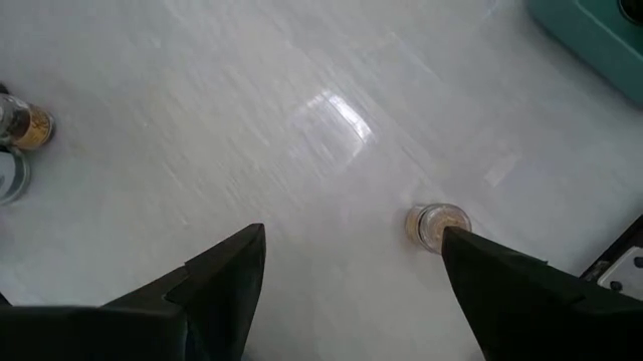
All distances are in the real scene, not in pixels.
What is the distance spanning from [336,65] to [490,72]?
0.488 feet

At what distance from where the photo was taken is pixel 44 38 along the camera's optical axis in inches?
11.91

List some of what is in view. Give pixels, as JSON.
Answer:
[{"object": "small clear jar", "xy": [434, 223]}]

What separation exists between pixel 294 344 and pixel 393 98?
24.2cm

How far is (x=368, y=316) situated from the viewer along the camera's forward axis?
288 millimetres

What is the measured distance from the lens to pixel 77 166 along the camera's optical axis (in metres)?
0.295

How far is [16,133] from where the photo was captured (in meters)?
0.268

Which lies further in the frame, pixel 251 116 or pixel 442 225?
pixel 251 116

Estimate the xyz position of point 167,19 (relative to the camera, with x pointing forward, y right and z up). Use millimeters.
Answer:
(306, -153, 155)

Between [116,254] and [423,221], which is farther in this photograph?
[116,254]

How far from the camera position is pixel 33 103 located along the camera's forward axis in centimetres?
29.8

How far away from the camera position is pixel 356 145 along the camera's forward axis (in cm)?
30.0

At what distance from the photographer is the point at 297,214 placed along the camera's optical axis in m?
0.294

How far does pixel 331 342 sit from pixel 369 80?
9.54 inches

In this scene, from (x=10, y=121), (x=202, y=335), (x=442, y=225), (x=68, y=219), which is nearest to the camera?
(x=202, y=335)

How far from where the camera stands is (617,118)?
306 mm

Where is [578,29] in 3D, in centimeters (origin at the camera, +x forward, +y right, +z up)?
(27.5, 21.6, 13.1)

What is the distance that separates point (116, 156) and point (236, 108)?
4.71 inches
